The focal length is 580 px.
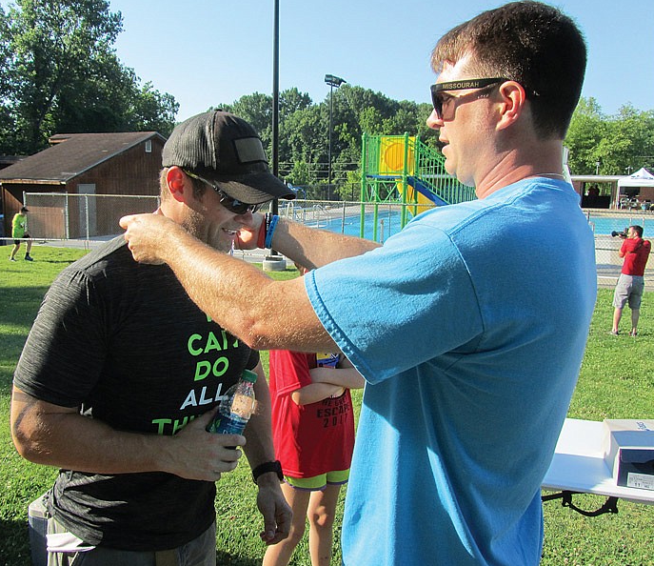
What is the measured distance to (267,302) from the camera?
52.1 inches

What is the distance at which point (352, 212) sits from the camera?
4724 cm

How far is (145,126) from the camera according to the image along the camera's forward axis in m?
62.4

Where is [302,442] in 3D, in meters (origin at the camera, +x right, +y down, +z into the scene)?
(-0.14, 0.93, 3.38)

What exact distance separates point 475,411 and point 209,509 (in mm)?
1307

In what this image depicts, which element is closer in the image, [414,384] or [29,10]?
[414,384]

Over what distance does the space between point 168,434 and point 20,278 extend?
16.1m

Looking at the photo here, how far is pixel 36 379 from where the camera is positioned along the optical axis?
170cm

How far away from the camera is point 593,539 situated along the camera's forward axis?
14.0ft

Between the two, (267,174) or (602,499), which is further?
(602,499)

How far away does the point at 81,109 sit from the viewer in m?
56.0

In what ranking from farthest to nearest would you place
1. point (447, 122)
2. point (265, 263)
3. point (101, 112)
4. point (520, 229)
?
point (101, 112) > point (265, 263) > point (447, 122) > point (520, 229)

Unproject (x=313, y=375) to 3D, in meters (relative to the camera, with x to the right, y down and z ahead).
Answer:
(-0.08, 0.53, 3.35)

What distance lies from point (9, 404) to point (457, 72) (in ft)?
21.1

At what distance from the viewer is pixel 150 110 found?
64343mm

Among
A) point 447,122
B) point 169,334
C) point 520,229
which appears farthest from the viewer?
point 169,334

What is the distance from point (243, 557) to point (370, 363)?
10.5 feet

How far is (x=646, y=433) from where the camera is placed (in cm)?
319

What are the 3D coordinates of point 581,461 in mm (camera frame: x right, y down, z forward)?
(1469, 1032, 3363)

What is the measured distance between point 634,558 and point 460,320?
387cm

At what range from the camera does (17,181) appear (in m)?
33.3

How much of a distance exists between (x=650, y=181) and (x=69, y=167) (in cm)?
4313

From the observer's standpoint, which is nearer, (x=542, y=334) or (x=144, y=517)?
(x=542, y=334)
